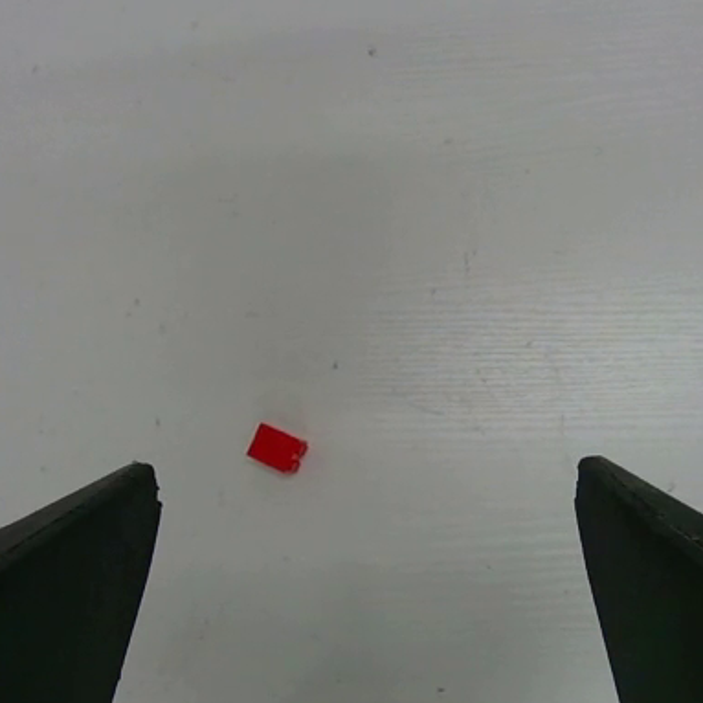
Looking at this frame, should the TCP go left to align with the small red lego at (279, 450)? yes
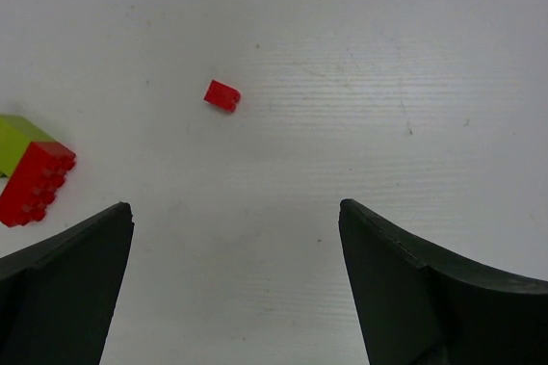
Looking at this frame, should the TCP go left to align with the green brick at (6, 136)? yes
